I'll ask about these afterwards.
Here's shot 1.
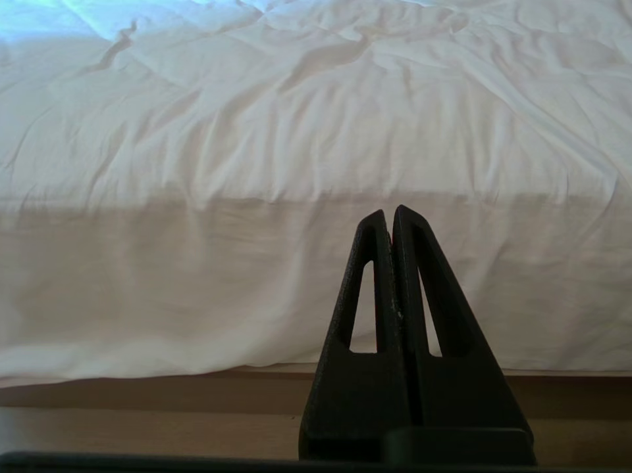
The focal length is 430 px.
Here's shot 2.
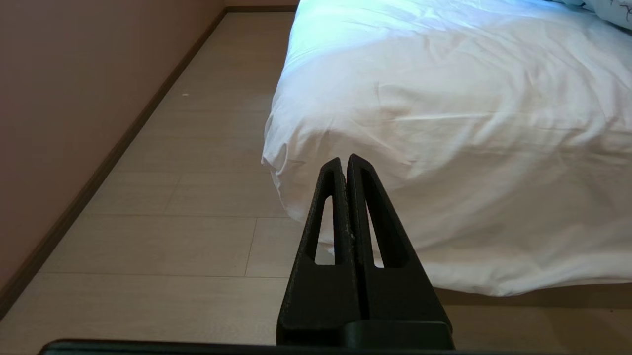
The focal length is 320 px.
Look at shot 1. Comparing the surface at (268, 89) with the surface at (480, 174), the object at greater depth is the surface at (268, 89).
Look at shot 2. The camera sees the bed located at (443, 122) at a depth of 37.6 cm.
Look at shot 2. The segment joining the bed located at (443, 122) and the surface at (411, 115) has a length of 3.8 cm.
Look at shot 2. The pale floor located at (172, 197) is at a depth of 103.4 cm.
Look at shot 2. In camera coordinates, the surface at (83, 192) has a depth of 101.5 cm.
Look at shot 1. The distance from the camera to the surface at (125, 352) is 48.4 cm.
